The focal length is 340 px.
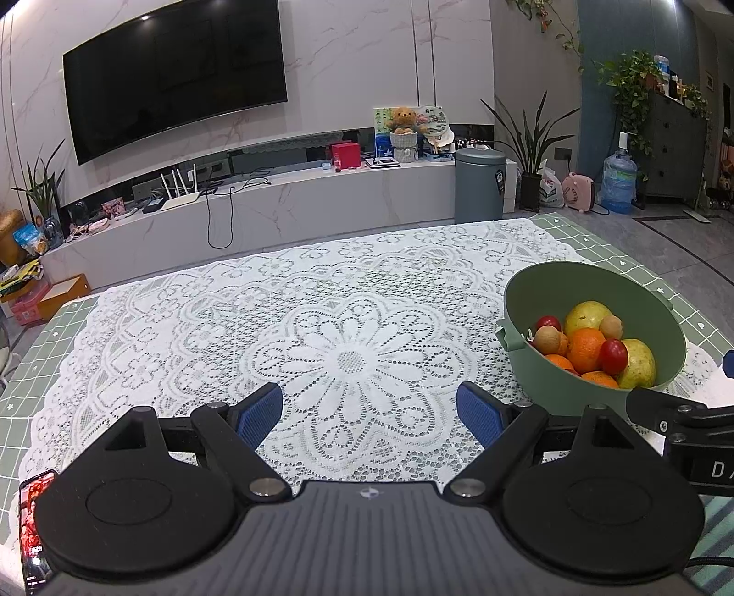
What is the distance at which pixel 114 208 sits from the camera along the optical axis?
1.487 meters

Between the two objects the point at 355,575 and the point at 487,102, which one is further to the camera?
the point at 487,102

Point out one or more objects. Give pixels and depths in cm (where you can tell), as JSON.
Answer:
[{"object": "phone", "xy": [30, 529]}, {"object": "bowl", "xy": [574, 280], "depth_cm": 33.7}, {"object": "white lace cloth", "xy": [275, 321]}]

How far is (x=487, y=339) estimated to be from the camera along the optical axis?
364mm

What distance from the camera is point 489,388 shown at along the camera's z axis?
307 millimetres

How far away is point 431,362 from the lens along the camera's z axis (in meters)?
0.345

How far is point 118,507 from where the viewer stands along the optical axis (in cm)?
4.3

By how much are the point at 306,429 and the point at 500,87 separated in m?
2.099

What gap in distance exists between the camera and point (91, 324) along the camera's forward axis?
452mm

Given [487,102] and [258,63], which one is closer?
[258,63]

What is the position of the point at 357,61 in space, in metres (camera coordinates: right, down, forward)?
(-0.058, -1.249, 1.420)

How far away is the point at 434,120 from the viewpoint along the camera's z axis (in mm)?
1630

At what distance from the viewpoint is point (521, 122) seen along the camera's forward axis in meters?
1.738

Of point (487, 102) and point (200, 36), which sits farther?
point (487, 102)

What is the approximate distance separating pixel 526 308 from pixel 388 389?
0.168 metres

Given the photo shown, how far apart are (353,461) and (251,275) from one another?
0.371m

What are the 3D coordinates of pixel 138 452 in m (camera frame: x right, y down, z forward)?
(-0.054, 0.034, 0.062)

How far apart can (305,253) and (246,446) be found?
1.725 feet
